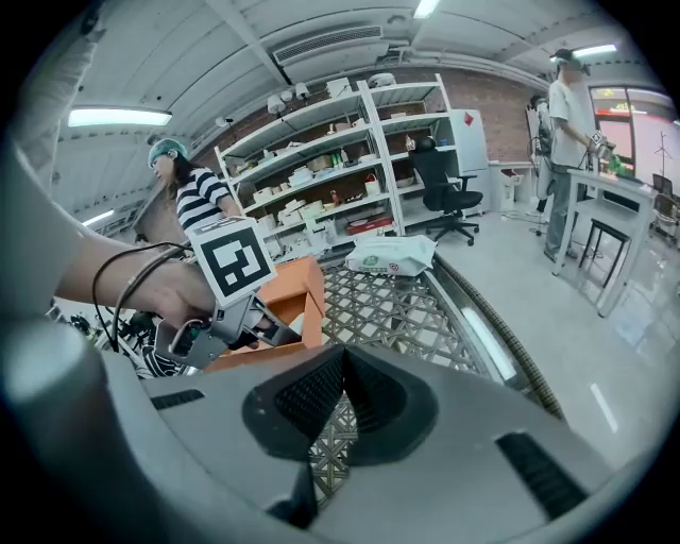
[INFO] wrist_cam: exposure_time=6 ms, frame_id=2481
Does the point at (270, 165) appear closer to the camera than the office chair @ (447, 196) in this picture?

no

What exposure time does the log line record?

The log line records an exposure time of 6 ms.

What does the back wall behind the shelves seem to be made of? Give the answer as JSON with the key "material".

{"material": "brick"}

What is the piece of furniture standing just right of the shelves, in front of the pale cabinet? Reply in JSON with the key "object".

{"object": "black office chair"}

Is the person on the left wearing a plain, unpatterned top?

No, their top has black and white stripes.

